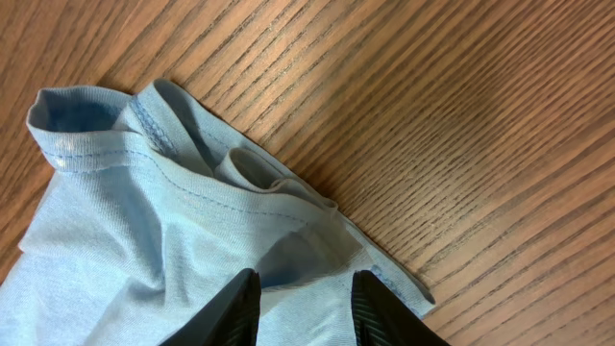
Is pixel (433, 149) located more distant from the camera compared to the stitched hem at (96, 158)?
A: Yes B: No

A

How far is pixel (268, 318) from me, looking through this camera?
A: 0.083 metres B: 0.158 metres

B

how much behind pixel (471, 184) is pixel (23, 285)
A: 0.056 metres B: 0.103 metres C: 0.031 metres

C

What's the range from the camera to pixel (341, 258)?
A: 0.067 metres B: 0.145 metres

B

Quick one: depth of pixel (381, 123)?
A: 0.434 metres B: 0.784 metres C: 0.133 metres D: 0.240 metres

C

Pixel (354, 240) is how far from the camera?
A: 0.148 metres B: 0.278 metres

A

